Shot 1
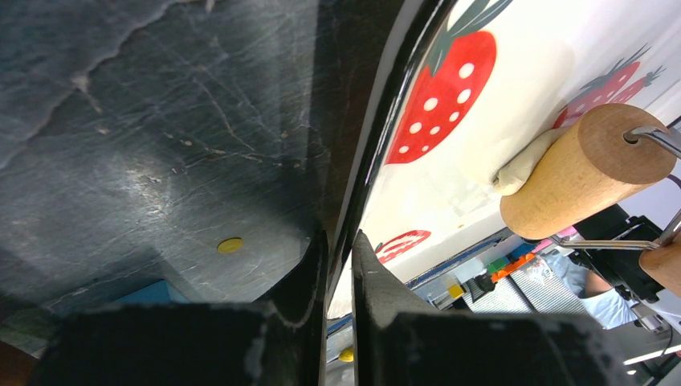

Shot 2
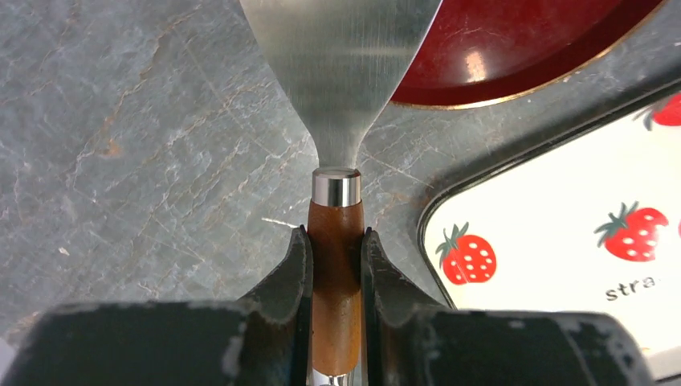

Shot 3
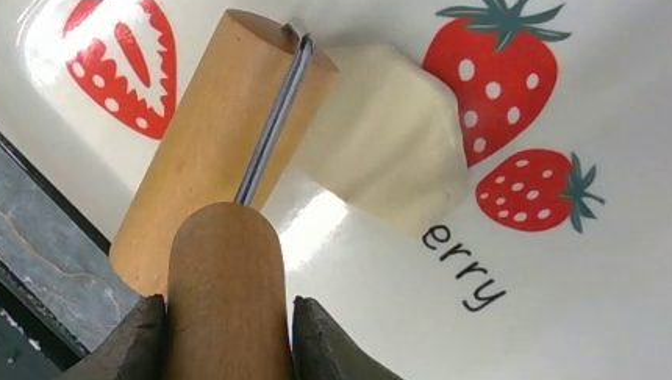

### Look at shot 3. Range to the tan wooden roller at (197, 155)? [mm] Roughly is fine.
Approx. 203 mm

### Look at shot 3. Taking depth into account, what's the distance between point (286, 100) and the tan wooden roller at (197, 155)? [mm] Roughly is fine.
Approx. 32 mm

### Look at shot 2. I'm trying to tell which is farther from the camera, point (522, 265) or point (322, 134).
Point (522, 265)

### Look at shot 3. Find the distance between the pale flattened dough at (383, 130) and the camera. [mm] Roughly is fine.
Approx. 260 mm

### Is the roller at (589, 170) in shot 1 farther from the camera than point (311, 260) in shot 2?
Yep

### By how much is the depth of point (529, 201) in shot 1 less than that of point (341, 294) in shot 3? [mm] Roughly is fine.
92 mm

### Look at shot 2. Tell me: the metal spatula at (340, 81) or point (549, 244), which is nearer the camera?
The metal spatula at (340, 81)

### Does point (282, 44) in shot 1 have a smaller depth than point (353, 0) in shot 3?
Yep

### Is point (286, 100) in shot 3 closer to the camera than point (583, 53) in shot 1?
Nope

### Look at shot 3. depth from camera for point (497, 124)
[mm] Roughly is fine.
Approx. 258 mm

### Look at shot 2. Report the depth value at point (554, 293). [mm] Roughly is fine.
Approx. 302 mm

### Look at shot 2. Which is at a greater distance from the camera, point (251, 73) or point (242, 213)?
Point (242, 213)

